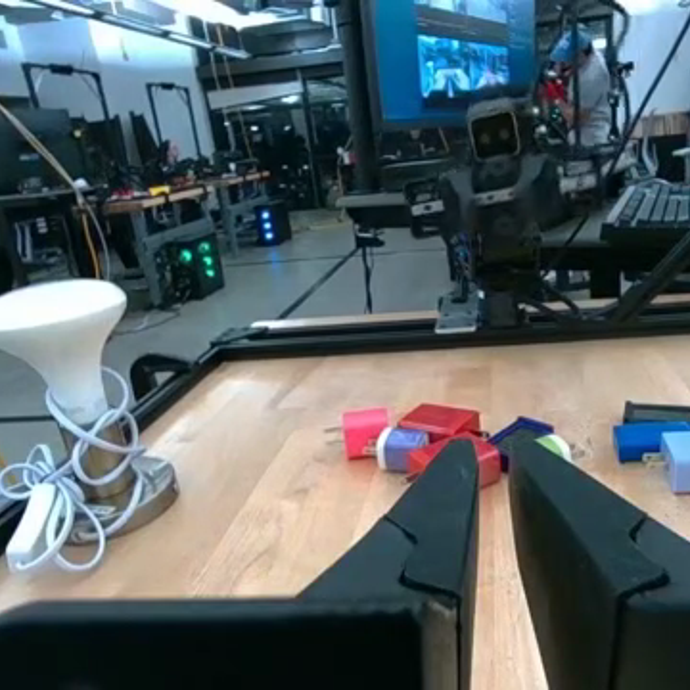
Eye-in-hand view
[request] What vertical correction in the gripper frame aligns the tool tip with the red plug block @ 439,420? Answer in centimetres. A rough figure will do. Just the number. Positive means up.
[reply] -17
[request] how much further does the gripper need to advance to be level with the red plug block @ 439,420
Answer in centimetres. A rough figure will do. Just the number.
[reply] 35
